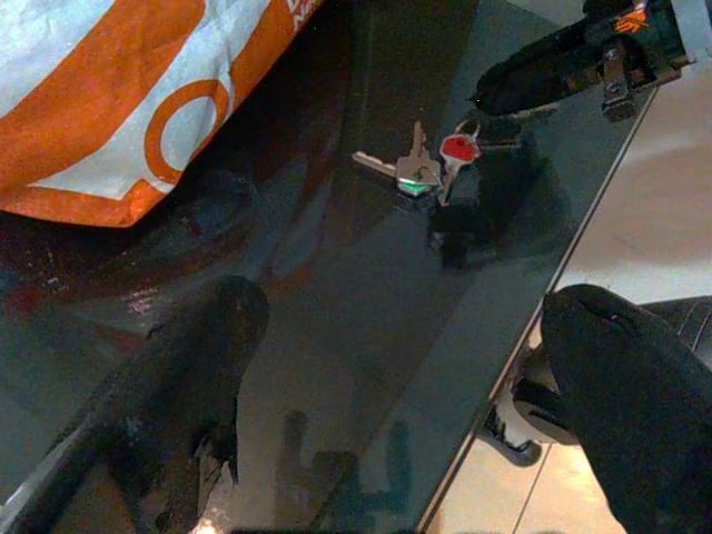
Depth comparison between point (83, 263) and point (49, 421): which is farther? point (83, 263)
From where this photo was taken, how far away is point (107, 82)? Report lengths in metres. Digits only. 0.168
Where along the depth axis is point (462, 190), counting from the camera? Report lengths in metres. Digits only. 0.249
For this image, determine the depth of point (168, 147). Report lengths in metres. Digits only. 0.208
